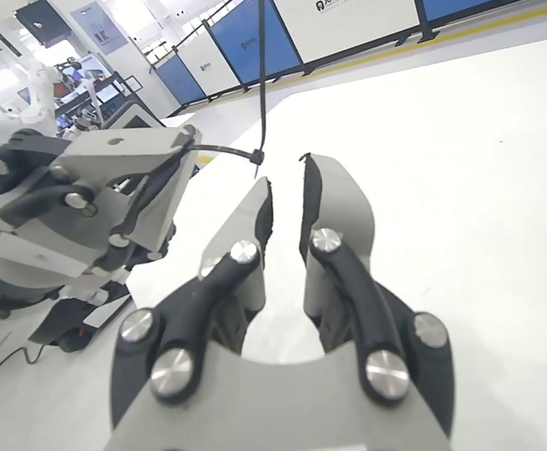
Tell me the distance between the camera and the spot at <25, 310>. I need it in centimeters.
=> The depth is 21.2 centimeters.
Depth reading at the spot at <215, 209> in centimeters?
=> About 48.2 centimeters from the camera.
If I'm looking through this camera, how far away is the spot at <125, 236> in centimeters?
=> It's about 13.3 centimeters away.
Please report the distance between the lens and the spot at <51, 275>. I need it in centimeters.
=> That's 18.0 centimeters.
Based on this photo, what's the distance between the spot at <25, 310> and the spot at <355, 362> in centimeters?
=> About 23.1 centimeters, straight-line.
